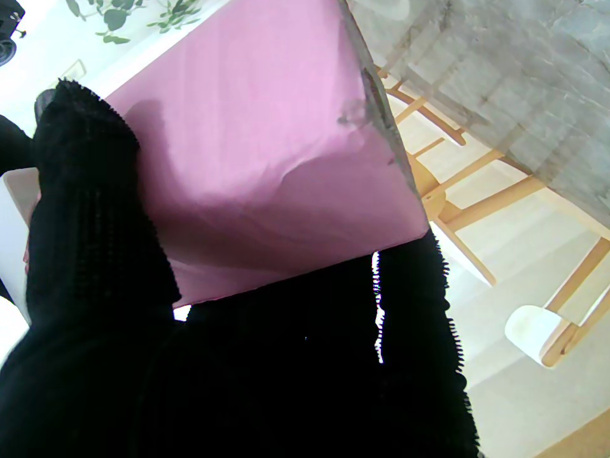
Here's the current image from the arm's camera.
[INFO] camera depth of pixel (164, 33): 78.9 centimetres.
[INFO] camera-to-pixel (482, 253) distance: 40.3 centimetres.
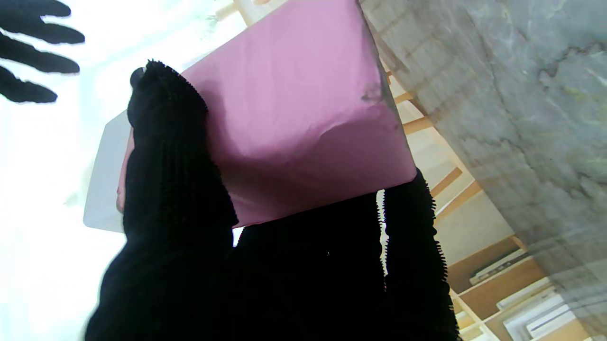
[INFO] camera depth of pixel (262, 52): 8.0 centimetres.
[INFO] camera-to-pixel (451, 279) distance: 33.3 centimetres.
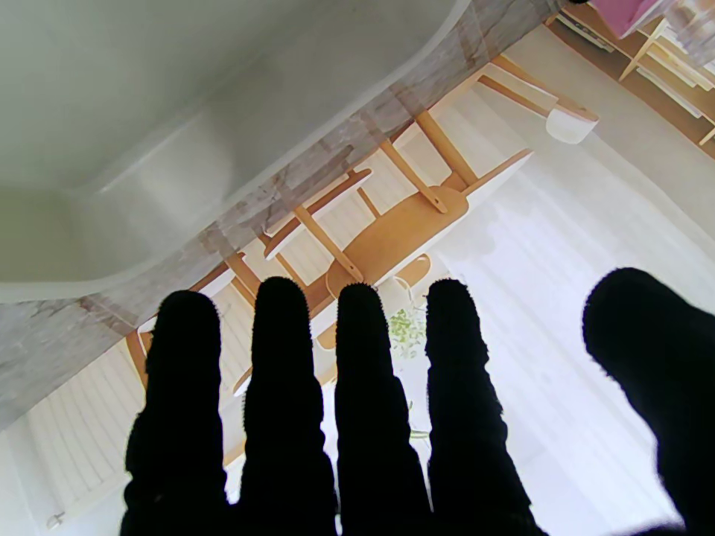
[INFO] camera depth of pixel (83, 81): 15.2 centimetres.
[INFO] camera-to-pixel (447, 266) distance: 42.1 centimetres.
